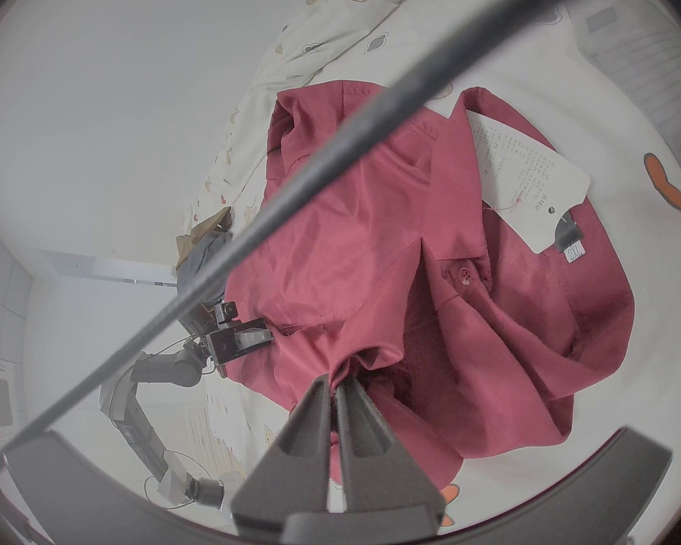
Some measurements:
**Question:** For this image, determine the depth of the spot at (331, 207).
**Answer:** Approximately 23.0 cm.

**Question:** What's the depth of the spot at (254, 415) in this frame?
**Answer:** Approximately 37.9 cm.

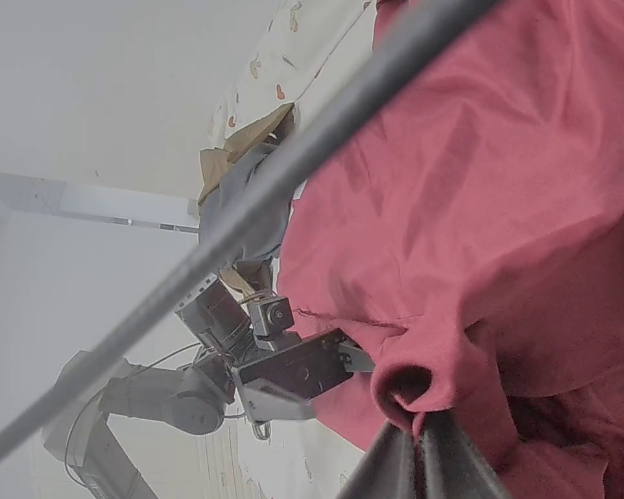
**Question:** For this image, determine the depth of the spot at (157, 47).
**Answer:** Approximately 114.3 cm.

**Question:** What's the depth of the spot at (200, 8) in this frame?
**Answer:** Approximately 98.6 cm.

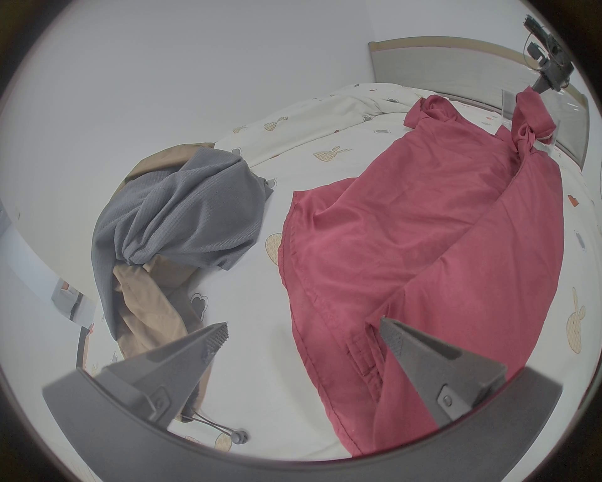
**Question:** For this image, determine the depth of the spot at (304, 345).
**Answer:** Approximately 11.8 cm.

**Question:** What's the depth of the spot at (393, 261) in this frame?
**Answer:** Approximately 13.4 cm.

